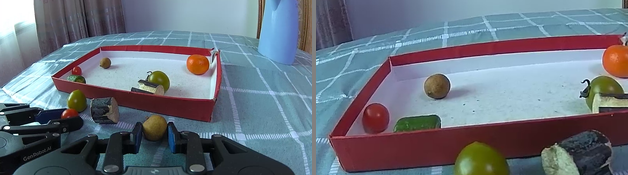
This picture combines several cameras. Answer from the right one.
Out of the shallow red cardboard tray seen at (518, 144) and the brown longan seen at (436, 85), which one is the farther away?
brown longan
Jaw opening for the brown longan seen at (436, 85)? [cm]
2.8
the depth at the round green tomato seen at (480, 170)? [cm]
17.2
